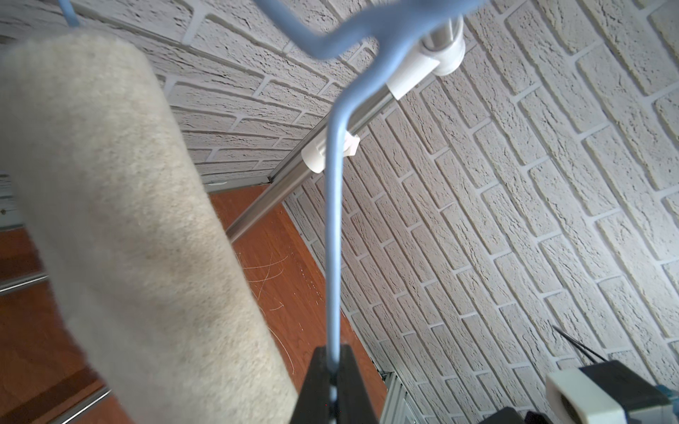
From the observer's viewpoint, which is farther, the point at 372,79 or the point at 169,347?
the point at 169,347

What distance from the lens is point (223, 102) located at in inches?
15.74

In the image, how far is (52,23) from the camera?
207 mm

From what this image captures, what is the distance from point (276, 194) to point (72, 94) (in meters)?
0.163

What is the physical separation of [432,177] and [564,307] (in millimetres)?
391

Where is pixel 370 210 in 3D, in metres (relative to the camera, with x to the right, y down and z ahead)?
(0.104, -0.022, 0.683)

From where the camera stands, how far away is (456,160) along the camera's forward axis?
0.556 m

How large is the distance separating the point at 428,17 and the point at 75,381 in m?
0.490

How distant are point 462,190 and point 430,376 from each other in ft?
1.743

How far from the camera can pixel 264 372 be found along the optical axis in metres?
0.126

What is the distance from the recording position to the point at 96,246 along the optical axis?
0.107 meters

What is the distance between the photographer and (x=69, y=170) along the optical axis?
109 mm

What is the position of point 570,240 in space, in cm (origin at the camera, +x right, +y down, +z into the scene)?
(49.2, 4.1, 49.4)

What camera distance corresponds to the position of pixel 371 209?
26.81 inches

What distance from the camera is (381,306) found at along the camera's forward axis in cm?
73.9

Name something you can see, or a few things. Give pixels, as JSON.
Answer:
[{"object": "blue hanger", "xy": [333, 238]}]

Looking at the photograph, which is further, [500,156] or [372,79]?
[500,156]

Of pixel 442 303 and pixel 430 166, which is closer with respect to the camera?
pixel 430 166
